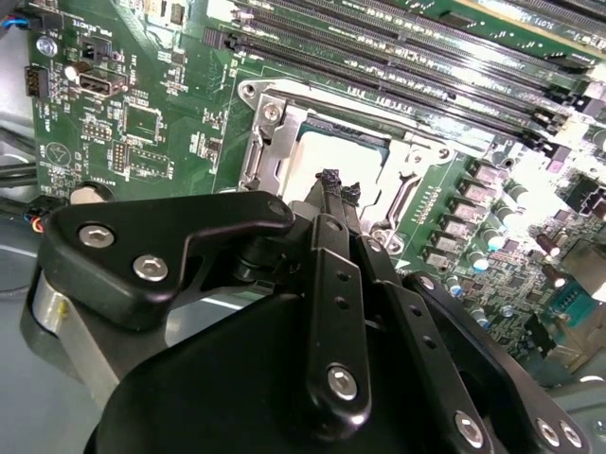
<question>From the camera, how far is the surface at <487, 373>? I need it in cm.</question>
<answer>9.2</answer>
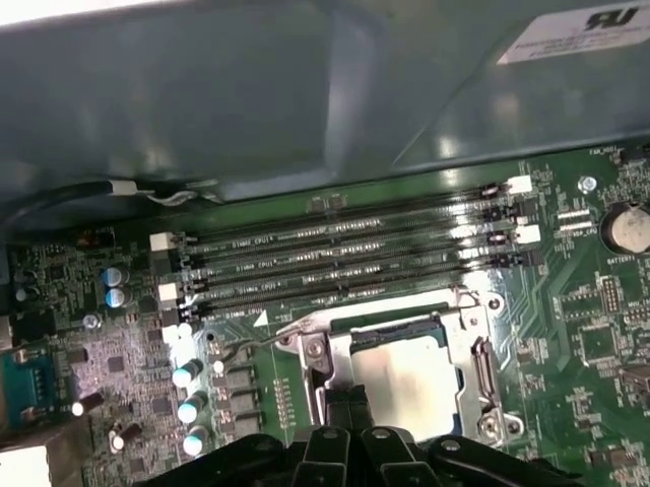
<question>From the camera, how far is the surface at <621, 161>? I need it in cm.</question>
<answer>18.3</answer>
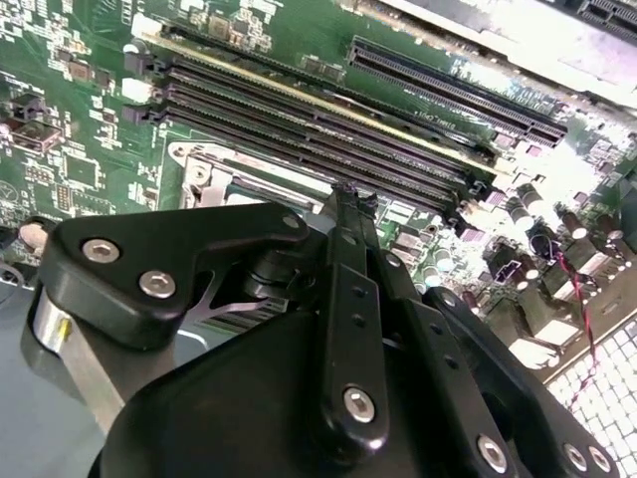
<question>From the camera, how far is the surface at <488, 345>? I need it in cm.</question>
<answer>10.3</answer>
